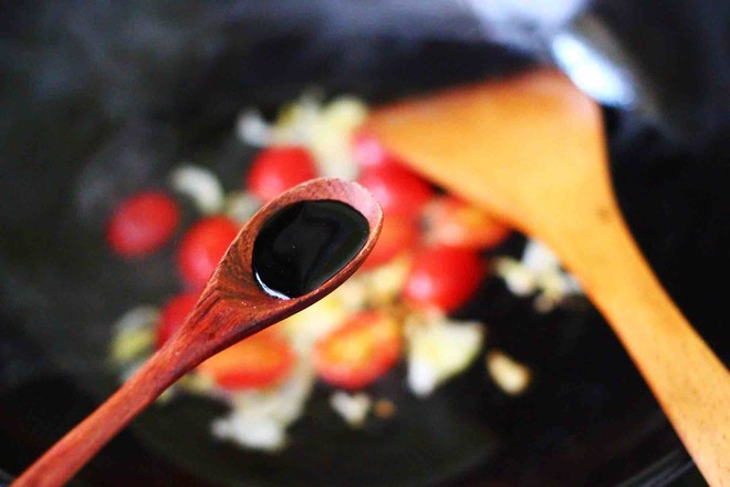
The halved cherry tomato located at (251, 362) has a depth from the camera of 30 centimetres.
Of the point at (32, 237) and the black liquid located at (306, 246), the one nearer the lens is the black liquid located at (306, 246).
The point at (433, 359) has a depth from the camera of 31 centimetres.
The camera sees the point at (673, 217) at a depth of 31 centimetres.
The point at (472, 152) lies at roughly 33 centimetres from the camera.
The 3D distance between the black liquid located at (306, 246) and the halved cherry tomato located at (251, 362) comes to 8 centimetres.
